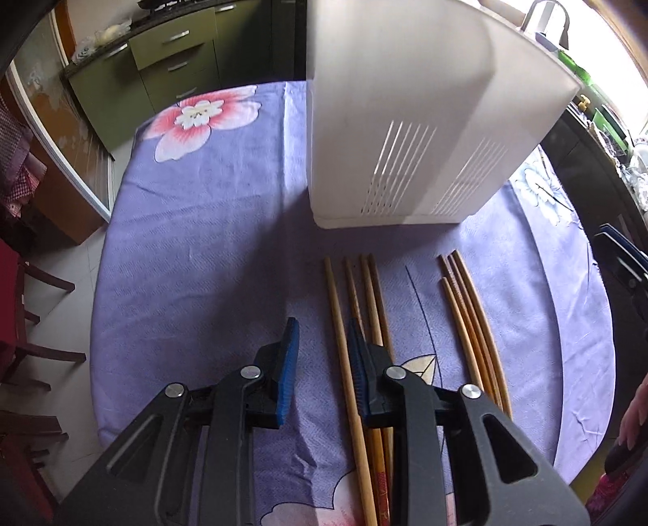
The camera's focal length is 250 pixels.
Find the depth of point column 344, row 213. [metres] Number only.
0.158
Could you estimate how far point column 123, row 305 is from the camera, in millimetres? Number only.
144
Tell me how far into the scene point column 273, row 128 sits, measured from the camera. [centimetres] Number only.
22.2
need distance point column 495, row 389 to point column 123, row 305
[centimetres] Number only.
28.6
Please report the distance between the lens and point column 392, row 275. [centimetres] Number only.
16.8
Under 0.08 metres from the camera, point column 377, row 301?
No.
